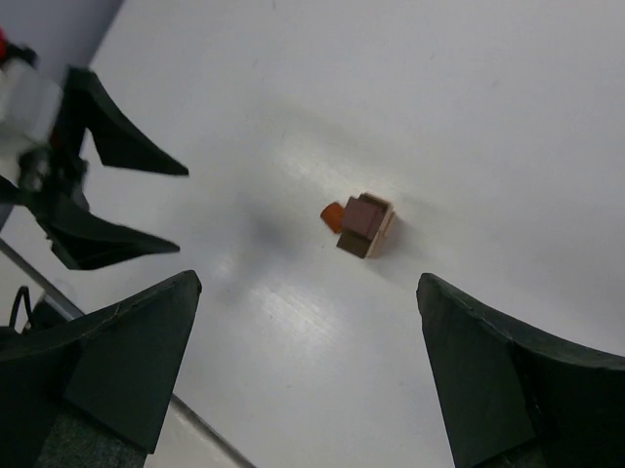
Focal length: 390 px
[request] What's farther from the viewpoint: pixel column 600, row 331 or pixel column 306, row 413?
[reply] Pixel column 306, row 413.
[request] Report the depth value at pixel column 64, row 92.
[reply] 27.3 cm.
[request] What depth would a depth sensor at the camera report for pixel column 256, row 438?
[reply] 48.5 cm.
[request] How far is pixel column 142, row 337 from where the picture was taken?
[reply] 10.5 cm.
